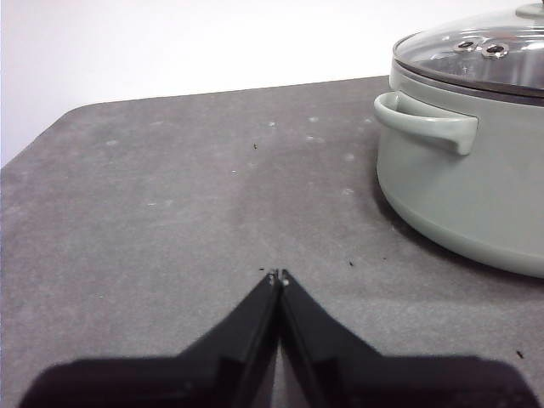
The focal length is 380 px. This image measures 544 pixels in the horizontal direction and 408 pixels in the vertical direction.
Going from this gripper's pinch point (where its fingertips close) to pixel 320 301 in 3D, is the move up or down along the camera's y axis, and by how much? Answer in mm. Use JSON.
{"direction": "down", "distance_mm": 43}

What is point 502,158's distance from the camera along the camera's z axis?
0.766ft

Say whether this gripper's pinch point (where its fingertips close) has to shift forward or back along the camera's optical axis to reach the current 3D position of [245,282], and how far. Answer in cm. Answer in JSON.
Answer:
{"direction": "forward", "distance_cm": 16.7}

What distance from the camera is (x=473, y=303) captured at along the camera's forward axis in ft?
0.872

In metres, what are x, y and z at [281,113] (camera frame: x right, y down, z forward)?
(0.005, -0.147, 0.622)

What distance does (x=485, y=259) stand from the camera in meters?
0.276

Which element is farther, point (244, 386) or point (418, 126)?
point (418, 126)

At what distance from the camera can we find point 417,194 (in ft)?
0.970

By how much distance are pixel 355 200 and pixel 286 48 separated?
1.475ft

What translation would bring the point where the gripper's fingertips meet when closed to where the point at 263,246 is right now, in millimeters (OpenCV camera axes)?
(-13, 10, 202)

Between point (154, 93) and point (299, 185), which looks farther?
point (154, 93)

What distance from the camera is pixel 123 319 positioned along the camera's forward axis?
10.95 inches

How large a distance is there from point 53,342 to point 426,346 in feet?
0.809

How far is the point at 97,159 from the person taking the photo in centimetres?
51.8

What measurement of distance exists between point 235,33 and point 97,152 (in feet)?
1.094

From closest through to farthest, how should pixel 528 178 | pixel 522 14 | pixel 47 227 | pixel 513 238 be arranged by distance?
1. pixel 528 178
2. pixel 513 238
3. pixel 522 14
4. pixel 47 227

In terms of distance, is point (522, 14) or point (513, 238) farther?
point (522, 14)

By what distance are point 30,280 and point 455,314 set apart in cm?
33.0

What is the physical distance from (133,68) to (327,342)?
73.5 cm

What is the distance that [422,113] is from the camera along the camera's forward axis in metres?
0.266

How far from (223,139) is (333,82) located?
31.2cm

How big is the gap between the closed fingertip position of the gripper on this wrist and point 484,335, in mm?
181

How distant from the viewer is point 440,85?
25.2cm

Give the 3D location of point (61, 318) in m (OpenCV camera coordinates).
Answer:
(-0.158, 0.083, 0.283)

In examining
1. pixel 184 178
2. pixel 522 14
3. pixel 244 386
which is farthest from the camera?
pixel 184 178

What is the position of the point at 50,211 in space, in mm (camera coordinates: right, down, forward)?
(-242, 7, 413)

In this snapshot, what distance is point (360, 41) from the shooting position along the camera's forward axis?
739 millimetres
